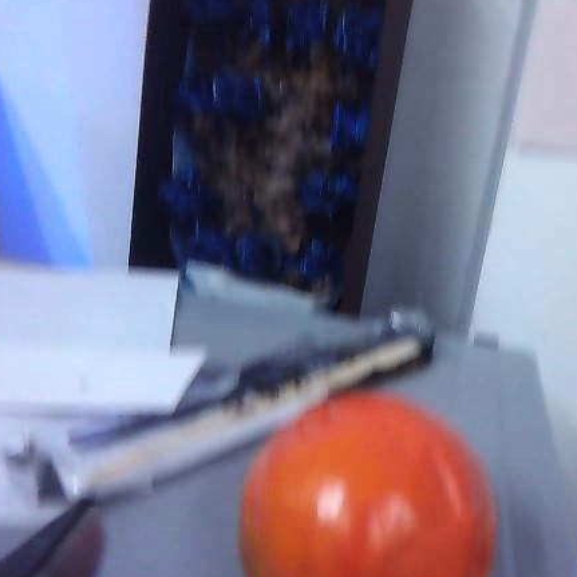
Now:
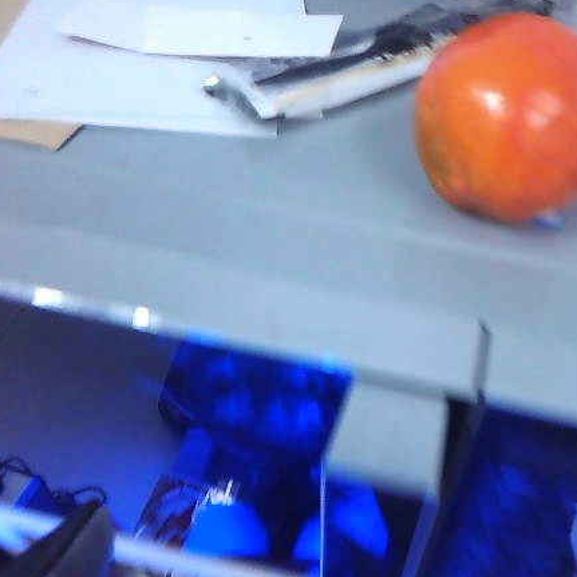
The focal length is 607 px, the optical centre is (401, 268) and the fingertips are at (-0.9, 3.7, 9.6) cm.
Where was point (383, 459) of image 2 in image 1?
out of view
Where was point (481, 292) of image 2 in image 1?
out of view
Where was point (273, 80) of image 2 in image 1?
[97, 442]
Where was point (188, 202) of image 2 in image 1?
out of view
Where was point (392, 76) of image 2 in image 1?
[246, 432]
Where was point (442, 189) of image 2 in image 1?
out of view
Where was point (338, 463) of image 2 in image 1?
out of view
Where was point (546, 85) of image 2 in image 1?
[393, 495]
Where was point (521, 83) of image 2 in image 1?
[362, 495]
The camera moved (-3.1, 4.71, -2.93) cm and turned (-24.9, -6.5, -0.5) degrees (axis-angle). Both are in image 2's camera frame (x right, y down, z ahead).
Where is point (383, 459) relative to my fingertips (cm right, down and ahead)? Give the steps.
In image 1: out of view, so can't triangulate
Estimated depth: about 18.7 cm
Right of the camera = (x - centre x) * depth / focal length = (383 - 401) * 18.7 / 607 = -0.6 cm
Down from the camera = (y - centre y) * depth / focal length = (459 - 268) * 18.7 / 607 = 5.9 cm
Offset = (right, down, depth) - fingertips = (-0.6, 5.9, 18.7) - (-0.9, 3.7, 9.6) = (0.3, 2.2, 9.1) cm
Would closing now pinch that exact spot? no
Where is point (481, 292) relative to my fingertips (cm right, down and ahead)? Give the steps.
In image 1: out of view, so can't triangulate
Estimated depth: about 22.7 cm
Right of the camera = (x - centre x) * depth / focal length = (481 - 401) * 22.7 / 607 = 3.0 cm
Down from the camera = (y - centre y) * depth / focal length = (292 - 268) * 22.7 / 607 = 0.9 cm
Offset = (right, down, depth) - fingertips = (3.0, 0.9, 22.7) - (-0.9, 3.7, 9.6) = (3.9, -2.8, 13.1) cm
Would closing now pinch that exact spot? no
